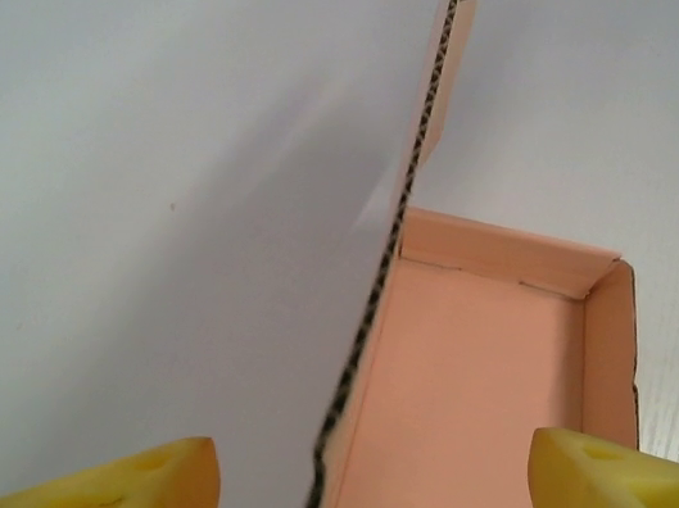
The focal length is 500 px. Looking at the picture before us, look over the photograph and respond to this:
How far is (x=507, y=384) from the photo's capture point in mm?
235

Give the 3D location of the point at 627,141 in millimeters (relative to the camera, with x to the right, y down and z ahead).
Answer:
(191, -75, 329)

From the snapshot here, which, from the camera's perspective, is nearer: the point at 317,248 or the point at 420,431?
the point at 420,431

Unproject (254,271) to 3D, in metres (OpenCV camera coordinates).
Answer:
(-0.045, 0.009, 0.272)

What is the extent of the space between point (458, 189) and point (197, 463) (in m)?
0.25

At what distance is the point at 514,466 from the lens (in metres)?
0.21

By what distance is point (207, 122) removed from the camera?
33.7 centimetres

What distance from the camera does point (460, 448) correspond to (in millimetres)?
218

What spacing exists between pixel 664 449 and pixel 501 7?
35.1 cm

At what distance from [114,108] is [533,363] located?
0.30 m

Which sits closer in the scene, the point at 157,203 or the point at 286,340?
the point at 286,340

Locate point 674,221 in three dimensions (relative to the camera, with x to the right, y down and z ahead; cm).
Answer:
(20.0, -2.0, 29.2)

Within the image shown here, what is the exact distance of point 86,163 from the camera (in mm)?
315

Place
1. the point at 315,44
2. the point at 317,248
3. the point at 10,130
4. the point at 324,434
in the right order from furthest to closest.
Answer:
the point at 315,44
the point at 10,130
the point at 317,248
the point at 324,434

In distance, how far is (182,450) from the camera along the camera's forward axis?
0.272 feet

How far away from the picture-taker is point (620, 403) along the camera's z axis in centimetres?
21.1

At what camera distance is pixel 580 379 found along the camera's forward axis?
0.772ft

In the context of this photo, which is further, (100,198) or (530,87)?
(530,87)

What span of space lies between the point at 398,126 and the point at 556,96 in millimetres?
119

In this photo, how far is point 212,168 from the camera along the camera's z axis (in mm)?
313

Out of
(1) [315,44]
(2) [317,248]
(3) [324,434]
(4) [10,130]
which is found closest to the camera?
(3) [324,434]

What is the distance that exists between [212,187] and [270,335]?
105mm

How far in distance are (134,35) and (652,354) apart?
407 millimetres
